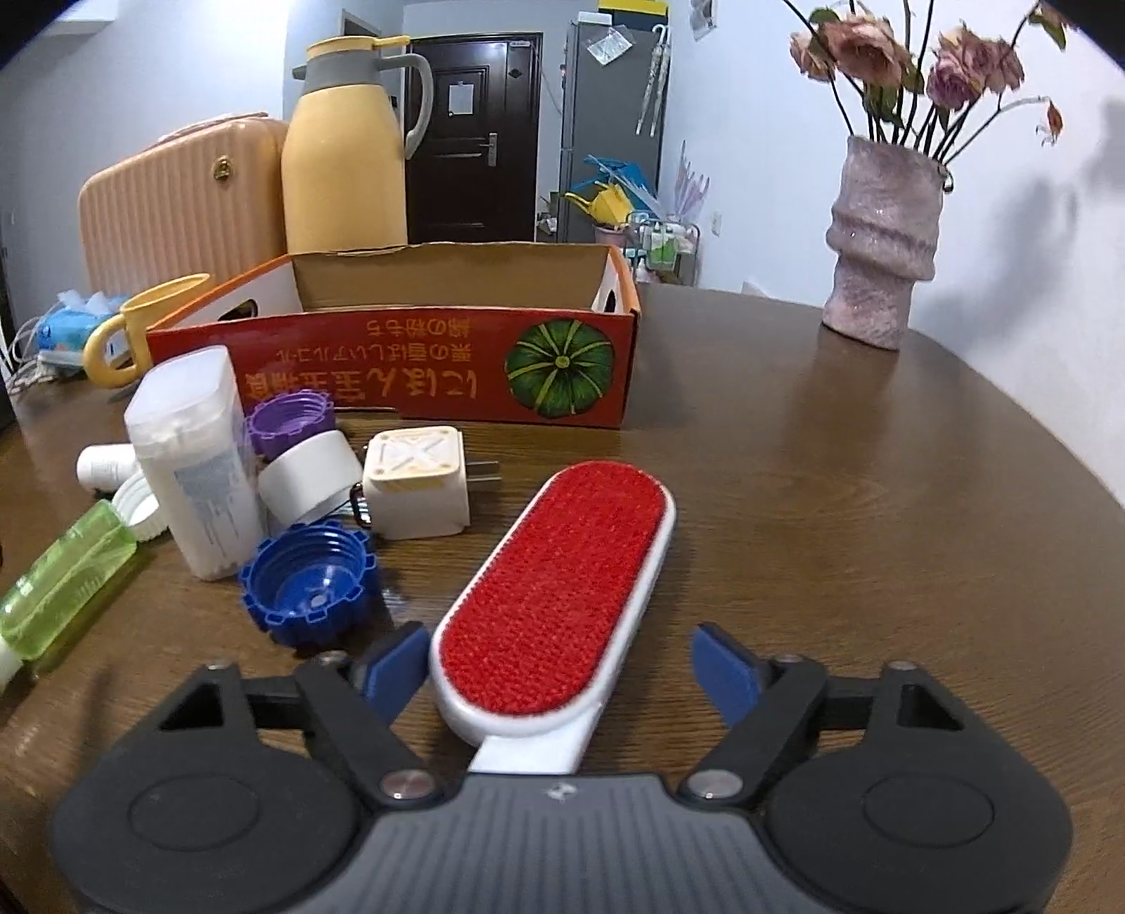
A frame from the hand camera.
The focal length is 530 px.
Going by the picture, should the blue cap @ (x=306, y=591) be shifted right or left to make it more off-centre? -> Left.
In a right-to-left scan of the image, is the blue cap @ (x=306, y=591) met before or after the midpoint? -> After.
